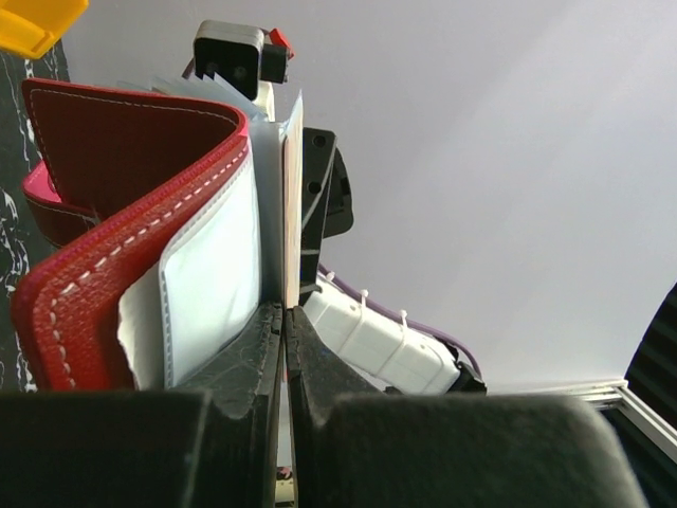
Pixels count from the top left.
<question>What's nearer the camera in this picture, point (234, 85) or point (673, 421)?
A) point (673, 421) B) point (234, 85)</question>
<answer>B</answer>
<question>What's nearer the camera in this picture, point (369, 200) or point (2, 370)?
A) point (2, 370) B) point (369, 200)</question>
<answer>A</answer>
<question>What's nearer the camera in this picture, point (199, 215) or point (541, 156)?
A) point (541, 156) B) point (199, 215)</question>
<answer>B</answer>
